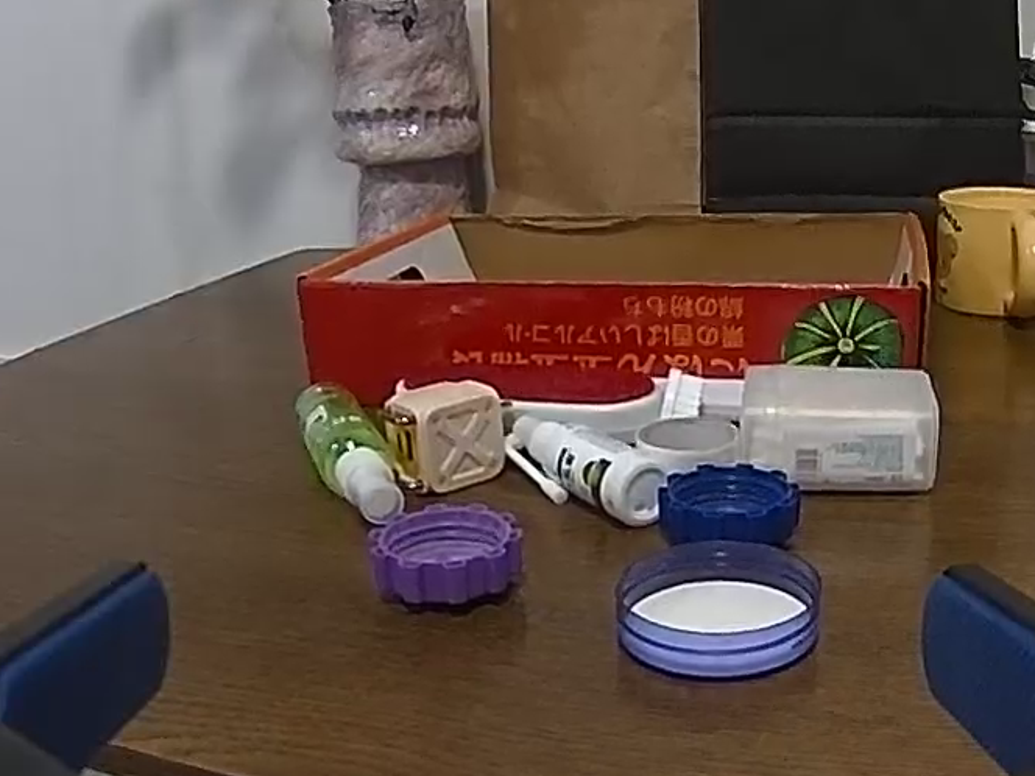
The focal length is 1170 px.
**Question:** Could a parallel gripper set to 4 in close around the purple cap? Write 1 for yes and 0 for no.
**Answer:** 1

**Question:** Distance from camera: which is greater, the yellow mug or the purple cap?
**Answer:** yellow mug

